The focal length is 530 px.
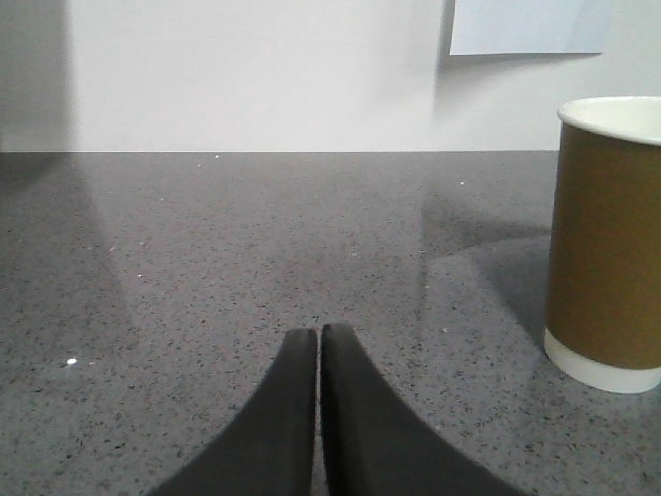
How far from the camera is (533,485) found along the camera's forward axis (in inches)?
8.36

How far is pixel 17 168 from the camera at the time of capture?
533 mm

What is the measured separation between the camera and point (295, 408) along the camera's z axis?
0.084m

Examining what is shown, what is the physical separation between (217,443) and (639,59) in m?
0.691

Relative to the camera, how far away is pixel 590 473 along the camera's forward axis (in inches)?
8.60

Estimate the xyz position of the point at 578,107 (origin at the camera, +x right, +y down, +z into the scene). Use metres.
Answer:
(0.121, -0.069, 0.264)

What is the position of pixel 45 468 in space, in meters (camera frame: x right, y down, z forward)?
(-0.111, 0.086, 0.212)

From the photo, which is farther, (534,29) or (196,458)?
(534,29)

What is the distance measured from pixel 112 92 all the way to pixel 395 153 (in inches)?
12.96

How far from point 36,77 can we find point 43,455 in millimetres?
514

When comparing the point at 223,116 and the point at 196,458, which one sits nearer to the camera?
the point at 196,458

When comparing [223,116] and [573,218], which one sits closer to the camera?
[573,218]

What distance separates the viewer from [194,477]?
6.6 cm

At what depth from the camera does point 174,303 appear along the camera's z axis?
317mm

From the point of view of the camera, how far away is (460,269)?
363 mm

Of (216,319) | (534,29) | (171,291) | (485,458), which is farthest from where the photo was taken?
(534,29)

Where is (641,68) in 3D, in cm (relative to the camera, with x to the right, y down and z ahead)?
(35.2, -20.4, 61.5)

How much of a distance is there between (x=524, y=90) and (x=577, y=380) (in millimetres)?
443

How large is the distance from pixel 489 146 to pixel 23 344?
0.534 m

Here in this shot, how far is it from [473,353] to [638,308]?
78 mm

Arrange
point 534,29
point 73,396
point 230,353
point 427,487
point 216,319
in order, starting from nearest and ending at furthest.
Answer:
point 427,487 < point 73,396 < point 230,353 < point 216,319 < point 534,29

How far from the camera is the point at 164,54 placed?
58.8 cm

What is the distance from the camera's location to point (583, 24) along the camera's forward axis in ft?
1.912
